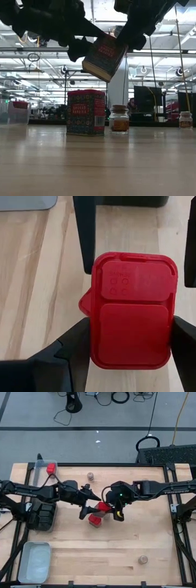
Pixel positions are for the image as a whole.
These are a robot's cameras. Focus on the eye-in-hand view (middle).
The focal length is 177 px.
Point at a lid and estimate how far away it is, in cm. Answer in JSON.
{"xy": [134, 335], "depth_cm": 9.5}
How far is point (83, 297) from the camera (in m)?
0.223
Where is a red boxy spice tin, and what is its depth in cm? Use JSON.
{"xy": [132, 318], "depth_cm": 9.4}
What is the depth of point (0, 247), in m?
0.364
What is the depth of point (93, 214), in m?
0.091
